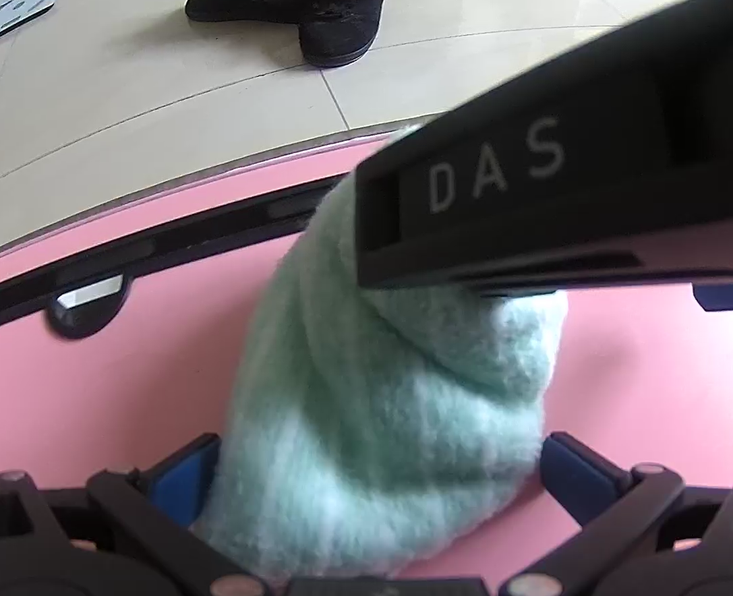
How far from the camera would you say point column 331, row 431 is? Answer: Estimated at 4.3 inches.
Estimate how far point column 326, row 435 lies from point column 665, row 418 in the physical scene. Answer: Looks like 4.3 inches.
So how far away from us is point column 106, row 375 in this picture? Answer: Around 6.0 inches.
What distance is point column 326, row 435 from the camera at? Answer: It's roughly 4.3 inches from the lens.
need distance point column 59, row 454 to point column 106, row 375 Answer: Looks like 1.3 inches.
